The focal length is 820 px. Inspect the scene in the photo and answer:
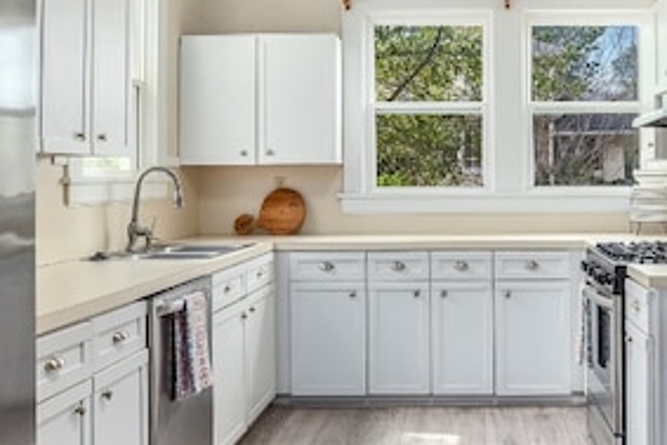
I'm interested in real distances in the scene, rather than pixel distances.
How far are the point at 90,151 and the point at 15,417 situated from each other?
66.3 inches

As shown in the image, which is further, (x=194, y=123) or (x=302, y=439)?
(x=194, y=123)

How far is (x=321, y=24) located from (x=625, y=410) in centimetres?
289

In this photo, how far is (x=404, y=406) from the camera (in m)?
4.46

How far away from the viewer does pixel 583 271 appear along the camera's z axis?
12.8ft

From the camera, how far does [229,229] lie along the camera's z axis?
5.07 m

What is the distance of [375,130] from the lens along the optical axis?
5023 mm

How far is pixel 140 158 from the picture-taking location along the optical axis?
433 centimetres

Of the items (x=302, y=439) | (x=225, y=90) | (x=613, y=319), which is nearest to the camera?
(x=613, y=319)

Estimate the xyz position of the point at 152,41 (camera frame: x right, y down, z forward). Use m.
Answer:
(-0.93, -0.96, 4.42)

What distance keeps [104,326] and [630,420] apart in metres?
1.94

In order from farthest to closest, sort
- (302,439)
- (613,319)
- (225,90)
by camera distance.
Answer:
(225,90) > (302,439) > (613,319)

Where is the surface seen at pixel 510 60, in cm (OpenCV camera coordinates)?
(107, -98, 482)

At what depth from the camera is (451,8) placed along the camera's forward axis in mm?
4831

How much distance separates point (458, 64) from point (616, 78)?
980mm

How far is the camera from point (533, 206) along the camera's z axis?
483cm

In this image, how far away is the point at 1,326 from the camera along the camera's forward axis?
165cm

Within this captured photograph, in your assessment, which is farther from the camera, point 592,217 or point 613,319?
point 592,217

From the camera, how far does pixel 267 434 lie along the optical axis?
4.11 meters

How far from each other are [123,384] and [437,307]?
2.05 meters

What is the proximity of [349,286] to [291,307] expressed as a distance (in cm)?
33

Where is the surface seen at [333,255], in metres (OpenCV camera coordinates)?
(0.01, 0.17, 4.42)
